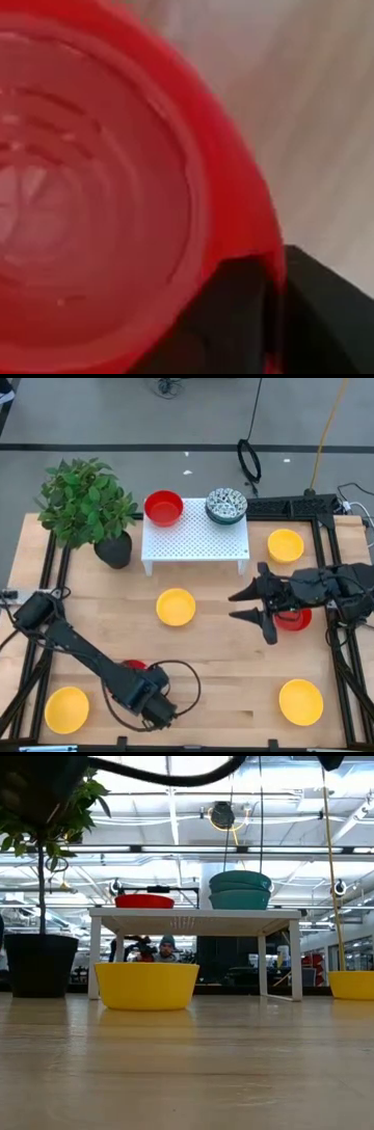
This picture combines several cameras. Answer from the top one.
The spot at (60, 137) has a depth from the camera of 137 millimeters.
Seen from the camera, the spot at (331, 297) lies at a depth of 82 millimeters.
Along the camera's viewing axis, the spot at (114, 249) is 145 millimeters out.
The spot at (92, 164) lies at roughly 139 millimeters from the camera.
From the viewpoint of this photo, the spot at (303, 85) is 141 millimeters away.
